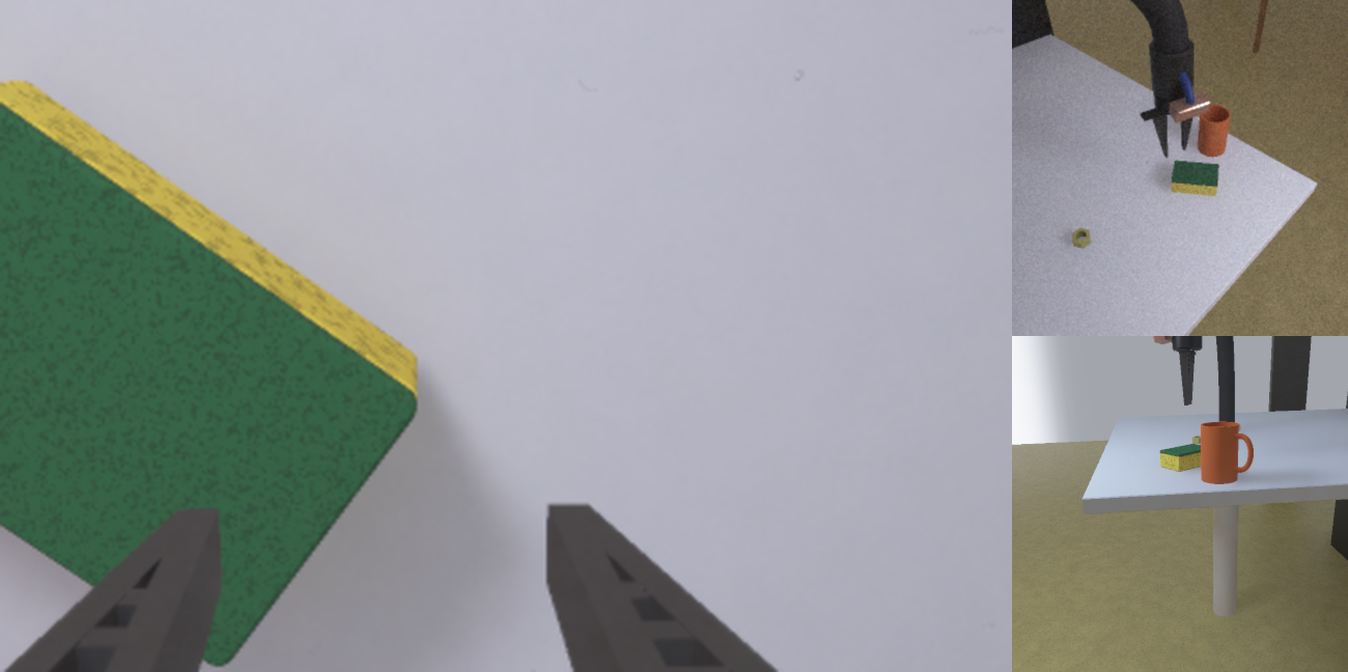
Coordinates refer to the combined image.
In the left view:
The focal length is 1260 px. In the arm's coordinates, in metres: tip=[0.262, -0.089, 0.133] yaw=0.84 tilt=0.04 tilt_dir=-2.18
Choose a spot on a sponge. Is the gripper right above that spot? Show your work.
Sponge: pixel (98, 352)
Spot straight below the gripper: (401, 319)
Error right in the image ≈ -0.053 m
Error up in the image ≈ 0.002 m
Image right, in the arm's axes = (cos(yaw), sin(yaw)) = (cos(0.84), sin(0.84)) = (0.667, 0.745)
Image up, in the arm's axes = (-sin(yaw), cos(yaw)) = (-0.745, 0.667)
Move = error right × image right + error up × image up = -0.053 × (0.667, 0.745) + 0.002 × (-0.745, 0.667) = (-0.037, -0.038) m
New position = tip + move = (0.262, -0.089) + (-0.037, -0.038) = (0.225, -0.127) m
Distance to move = √((-0.037)² + (-0.038)²) = 0.053 m
Lined up (within 0.02 m)? 0.053 ≥ 0.02, so no
